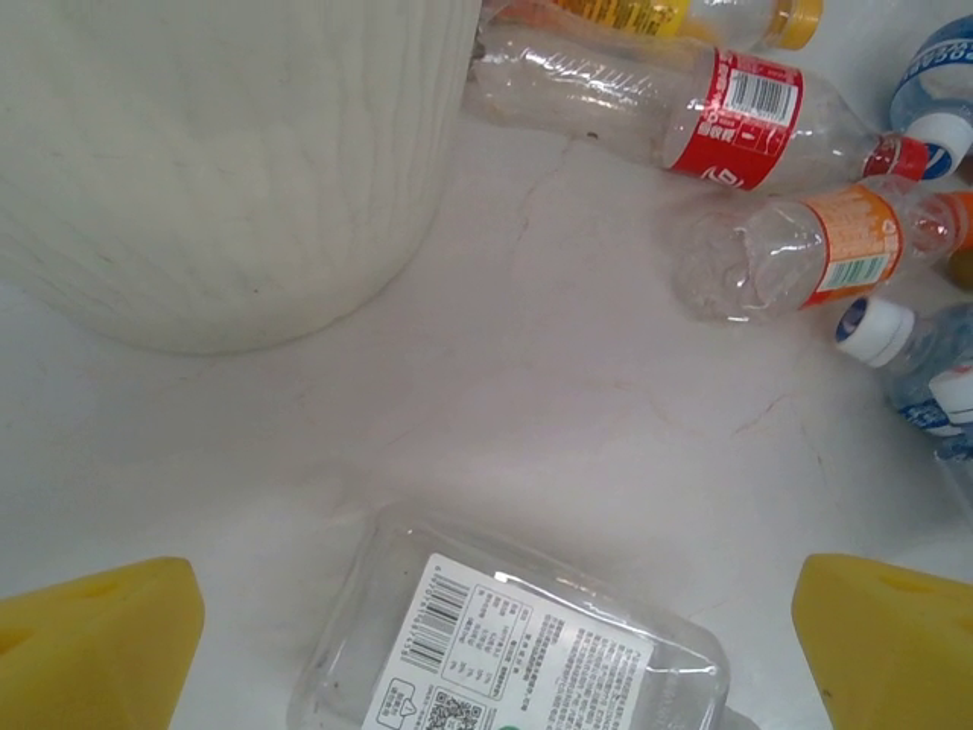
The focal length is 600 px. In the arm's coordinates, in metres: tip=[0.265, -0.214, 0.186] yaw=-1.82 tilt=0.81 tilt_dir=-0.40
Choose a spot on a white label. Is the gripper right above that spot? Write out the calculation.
White label: pixel (491, 654)
Going straight down, the gripper lands at: (443, 586)
Offset right in the image ≈ 0.016 m
Offset up in the image ≈ -0.023 m
Image right, in the arm's axes = (cos(yaw), sin(yaw)) = (cos(-1.82), sin(-1.82)) = (-0.247, -0.969)
Image up, in the arm's axes = (-sin(yaw), cos(yaw)) = (0.969, -0.247)
Move = offset right × image right + offset up × image up = 0.016 × (-0.247, -0.969) + (-0.023) × (0.969, -0.247) = (-0.026, -0.010) m
New position = tip + move = (0.265, -0.214) + (-0.026, -0.010) = (0.239, -0.224) m
Distance to move = √((-0.026)² + (-0.010)²) = 0.028 m
Lined up (within 0.02 m)? 0.028 ≥ 0.02, so no
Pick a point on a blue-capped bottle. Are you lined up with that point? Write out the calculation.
Blue-capped bottle: pixel (934, 95)
Going straight down, the gripper lands at: (443, 586)
Offset right in the image ≈ 0.264 m
Offset up in the image ≈ 0.249 m
Image right, in the arm's axes = (cos(yaw), sin(yaw)) = (cos(-1.82), sin(-1.82)) = (-0.247, -0.969)
Image up, in the arm's axes = (-sin(yaw), cos(yaw)) = (0.969, -0.247)
Move = offset right × image right + offset up × image up = 0.264 × (-0.247, -0.969) + 0.249 × (0.969, -0.247) = (0.176, -0.317) m
New position = tip + move = (0.265, -0.214) + (0.176, -0.317) = (0.441, -0.531) m
Distance to move = √(0.176² + (-0.317)²) = 0.363 m
Lined up (within 0.02 m)? 0.363 ≥ 0.02, so no
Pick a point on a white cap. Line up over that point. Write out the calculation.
White cap: pixel (873, 333)
Going straight down, the gripper lands at: (443, 586)
Offset right in the image ≈ 0.201 m
Offset up in the image ≈ 0.109 m
Image right, in the arm's axes = (cos(yaw), sin(yaw)) = (cos(-1.82), sin(-1.82)) = (-0.247, -0.969)
Image up, in the arm's axes = (-sin(yaw), cos(yaw)) = (0.969, -0.247)
Move = offset right × image right + offset up × image up = 0.201 × (-0.247, -0.969) + 0.109 × (0.969, -0.247) = (0.056, -0.222) m
New position = tip + move = (0.265, -0.214) + (0.056, -0.222) = (0.321, -0.436) m
Distance to move = √(0.056² + (-0.222)²) = 0.229 m
Lined up before moving (within 0.02 m)? 0.229 ≥ 0.02, so no
